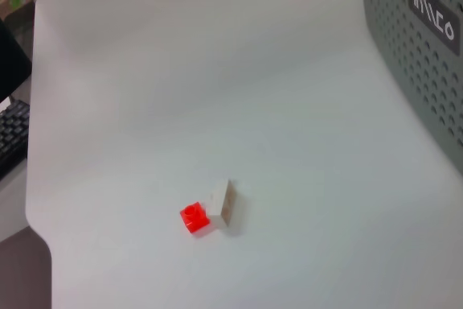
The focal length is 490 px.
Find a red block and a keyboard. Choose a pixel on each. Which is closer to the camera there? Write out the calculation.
Red block: at (194, 216), depth ≈ 33.5 cm
Keyboard: at (14, 117), depth ≈ 79.5 cm
Depths: 33.5 < 79.5
Closer to the camera: red block
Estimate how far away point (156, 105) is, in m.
0.437
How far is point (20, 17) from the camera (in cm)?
202.1
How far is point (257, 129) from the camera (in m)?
0.383
